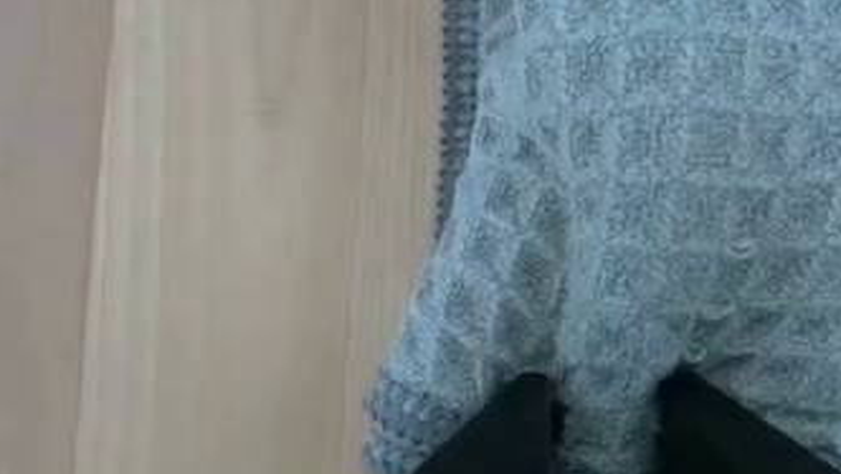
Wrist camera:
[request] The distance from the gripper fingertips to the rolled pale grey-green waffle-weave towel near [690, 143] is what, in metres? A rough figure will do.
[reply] Approx. 0.04m.
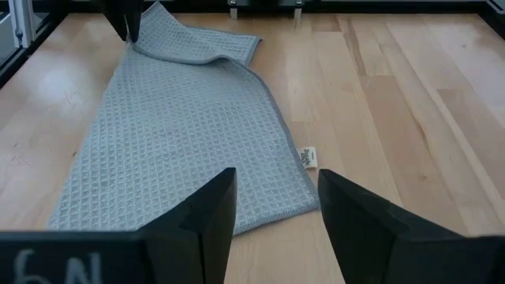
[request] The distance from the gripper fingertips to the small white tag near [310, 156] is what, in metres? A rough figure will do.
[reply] Approx. 0.16m.
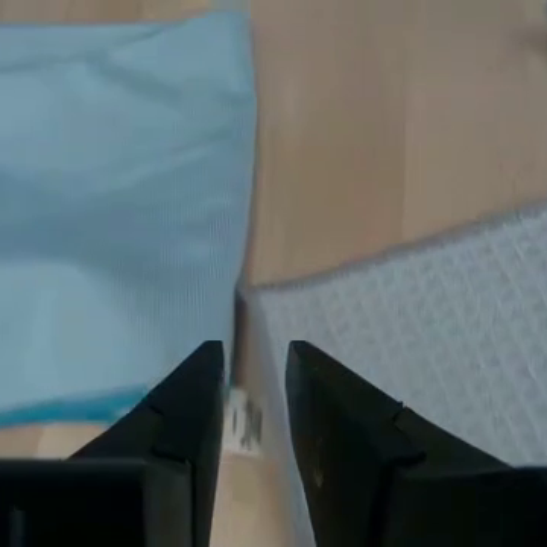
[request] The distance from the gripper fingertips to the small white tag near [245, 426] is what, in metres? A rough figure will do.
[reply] Approx. 0.08m.
